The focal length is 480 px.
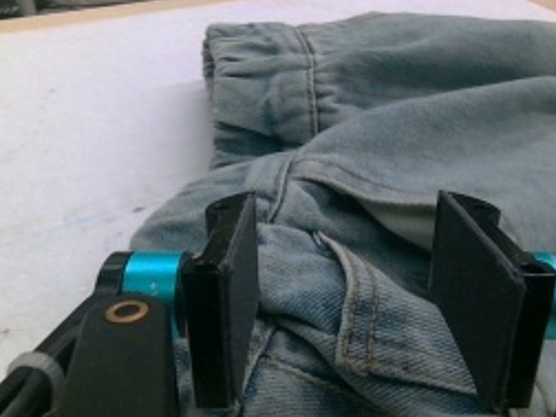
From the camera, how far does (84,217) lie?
0.204m

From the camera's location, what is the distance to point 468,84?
0.220m

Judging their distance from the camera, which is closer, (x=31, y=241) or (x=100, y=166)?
(x=31, y=241)

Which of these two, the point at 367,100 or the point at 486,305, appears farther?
the point at 367,100

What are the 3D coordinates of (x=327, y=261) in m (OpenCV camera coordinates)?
(0.014, 0.015, 0.133)

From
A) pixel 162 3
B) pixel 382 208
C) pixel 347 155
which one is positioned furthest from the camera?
pixel 162 3

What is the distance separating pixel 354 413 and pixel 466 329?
3.9 cm

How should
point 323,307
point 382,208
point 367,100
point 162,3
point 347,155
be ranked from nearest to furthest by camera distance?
point 323,307 → point 382,208 → point 347,155 → point 367,100 → point 162,3

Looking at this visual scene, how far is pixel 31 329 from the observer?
0.163 metres

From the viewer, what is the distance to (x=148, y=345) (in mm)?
64

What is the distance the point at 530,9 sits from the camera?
43.9 cm

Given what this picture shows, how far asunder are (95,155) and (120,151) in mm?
11

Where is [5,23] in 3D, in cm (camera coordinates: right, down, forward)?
(-19.2, -13.0, 35.2)

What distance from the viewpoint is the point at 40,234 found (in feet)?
0.643

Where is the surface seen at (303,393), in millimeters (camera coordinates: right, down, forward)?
(7, 48, 121)

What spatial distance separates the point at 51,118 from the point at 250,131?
0.114 m

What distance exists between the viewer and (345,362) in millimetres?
118

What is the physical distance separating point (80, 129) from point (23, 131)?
2.7cm

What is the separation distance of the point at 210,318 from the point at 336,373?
0.183 ft

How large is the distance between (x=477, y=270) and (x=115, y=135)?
207 millimetres

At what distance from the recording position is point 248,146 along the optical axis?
0.724ft

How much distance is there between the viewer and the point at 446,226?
4.23 inches

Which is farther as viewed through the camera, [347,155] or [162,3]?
[162,3]
